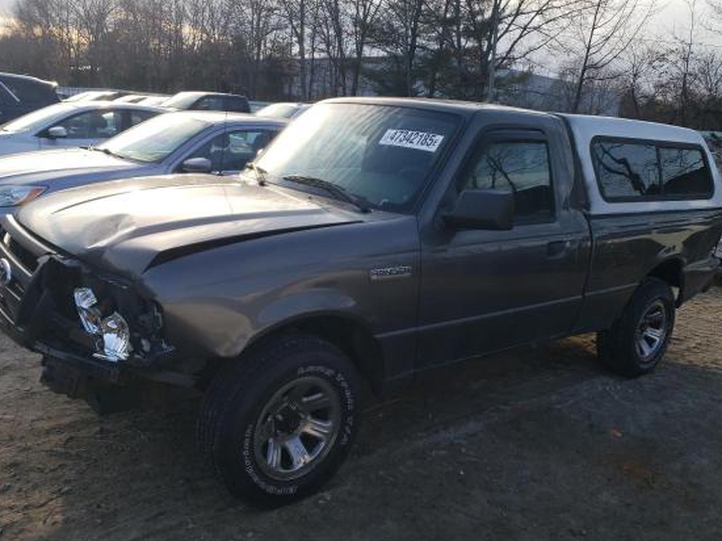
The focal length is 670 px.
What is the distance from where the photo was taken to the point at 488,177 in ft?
12.5

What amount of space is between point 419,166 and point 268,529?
1972 millimetres

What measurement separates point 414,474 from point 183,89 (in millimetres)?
45990

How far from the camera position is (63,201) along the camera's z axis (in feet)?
11.7

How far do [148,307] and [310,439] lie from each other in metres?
1.05

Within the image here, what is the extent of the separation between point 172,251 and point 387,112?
1.82 metres

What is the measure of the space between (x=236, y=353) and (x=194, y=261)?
416 millimetres

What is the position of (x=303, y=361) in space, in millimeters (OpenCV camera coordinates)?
(-255, 407, 3005)

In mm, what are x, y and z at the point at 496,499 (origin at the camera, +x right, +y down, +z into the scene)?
(694, 1171, 3440)

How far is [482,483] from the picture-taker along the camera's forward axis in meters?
3.57

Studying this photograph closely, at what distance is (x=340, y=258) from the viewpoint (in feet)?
10.1

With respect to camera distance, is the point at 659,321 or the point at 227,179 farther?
the point at 659,321

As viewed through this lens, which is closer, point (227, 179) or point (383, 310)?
point (383, 310)

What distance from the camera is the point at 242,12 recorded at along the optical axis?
4404 cm

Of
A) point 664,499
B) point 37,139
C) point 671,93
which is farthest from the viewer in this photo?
point 671,93

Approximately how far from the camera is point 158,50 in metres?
51.5

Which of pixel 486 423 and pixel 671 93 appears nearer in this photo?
pixel 486 423

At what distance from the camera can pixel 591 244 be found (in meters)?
4.38

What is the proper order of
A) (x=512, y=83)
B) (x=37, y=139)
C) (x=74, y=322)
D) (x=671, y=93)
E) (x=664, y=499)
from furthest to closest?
1. (x=512, y=83)
2. (x=671, y=93)
3. (x=37, y=139)
4. (x=664, y=499)
5. (x=74, y=322)

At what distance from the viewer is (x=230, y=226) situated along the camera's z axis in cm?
302

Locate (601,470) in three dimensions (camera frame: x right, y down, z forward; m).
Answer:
(1.37, 1.14, 3.83)

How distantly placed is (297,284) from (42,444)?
68.6 inches

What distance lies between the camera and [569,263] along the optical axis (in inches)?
167
